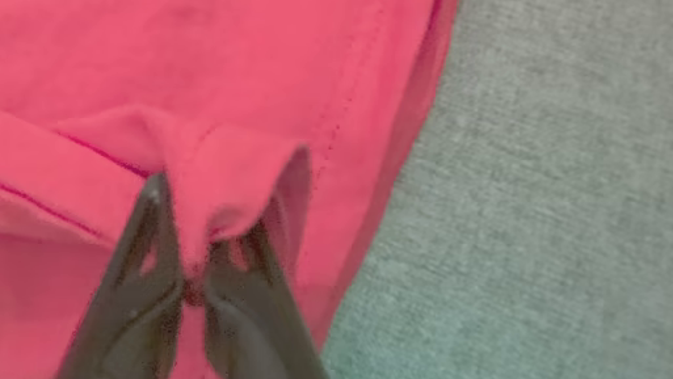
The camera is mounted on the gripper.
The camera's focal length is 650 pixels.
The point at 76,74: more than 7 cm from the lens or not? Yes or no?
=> Yes
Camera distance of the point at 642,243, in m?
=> 0.152 m
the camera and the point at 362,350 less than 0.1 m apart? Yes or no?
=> No
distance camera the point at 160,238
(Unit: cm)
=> 8.6 cm
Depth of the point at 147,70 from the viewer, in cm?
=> 14.3 cm
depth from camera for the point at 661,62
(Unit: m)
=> 0.165 m
